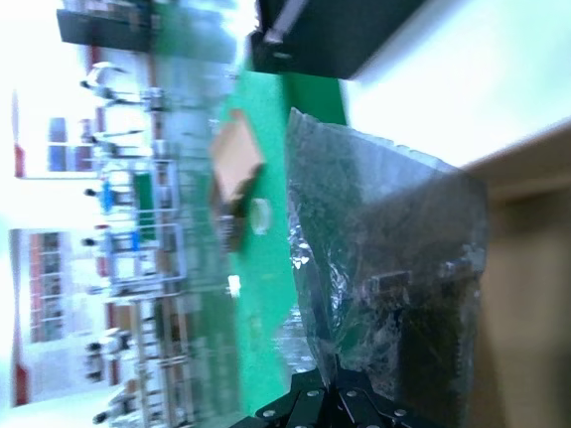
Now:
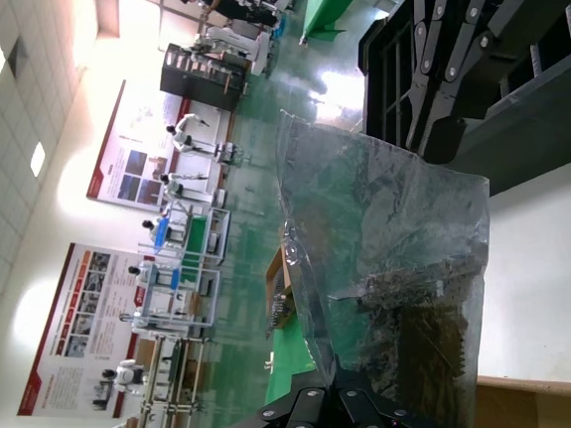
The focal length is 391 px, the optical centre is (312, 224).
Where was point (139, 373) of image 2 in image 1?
[124, 339]
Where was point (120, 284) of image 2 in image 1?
[78, 259]
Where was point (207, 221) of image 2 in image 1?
[152, 176]
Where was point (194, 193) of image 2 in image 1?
[130, 149]
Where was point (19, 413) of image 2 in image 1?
[14, 405]
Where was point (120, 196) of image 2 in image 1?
[51, 169]
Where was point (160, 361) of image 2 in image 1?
[142, 323]
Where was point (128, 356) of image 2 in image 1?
[109, 325]
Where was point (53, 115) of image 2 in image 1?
out of view
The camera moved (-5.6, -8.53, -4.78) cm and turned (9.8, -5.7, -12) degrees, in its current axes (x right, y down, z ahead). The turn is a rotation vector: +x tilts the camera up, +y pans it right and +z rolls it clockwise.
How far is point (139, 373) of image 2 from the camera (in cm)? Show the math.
Match in image 1: (124, 339)
Lens distortion: small
With the camera's turn undone = (124, 339) rotated by (-9.8, 5.7, 12) degrees = (134, 369)
Parallax in x = 134 - 139 = -5 px, too small to triangulate
Depth ≈ 617.6 cm
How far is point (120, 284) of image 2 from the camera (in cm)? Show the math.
Match in image 1: (78, 259)
Lens distortion: small
With the camera's turn undone = (78, 259) rotated by (-9.8, 5.7, 12) degrees = (115, 279)
Parallax in x = 115 - 120 = -5 px, too small to triangulate
Depth ≈ 686.3 cm
